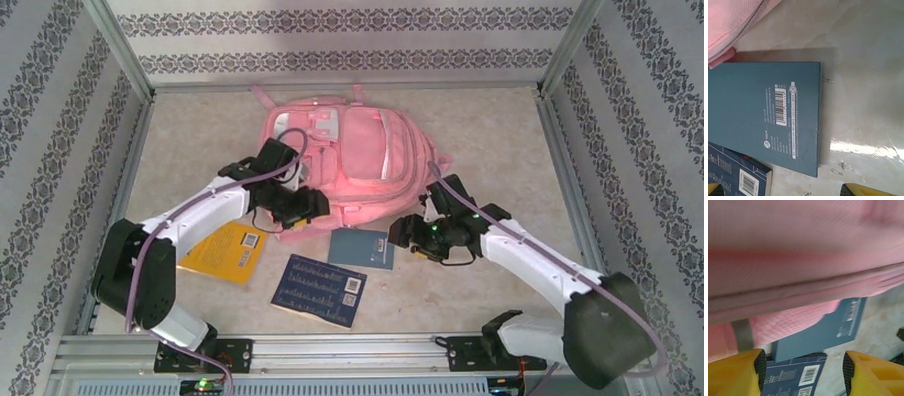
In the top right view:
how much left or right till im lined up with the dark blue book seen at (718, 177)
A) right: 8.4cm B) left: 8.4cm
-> B
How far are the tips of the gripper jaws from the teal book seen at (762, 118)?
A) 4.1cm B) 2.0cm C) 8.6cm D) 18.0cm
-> C
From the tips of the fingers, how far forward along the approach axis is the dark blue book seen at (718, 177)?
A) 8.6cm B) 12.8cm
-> B
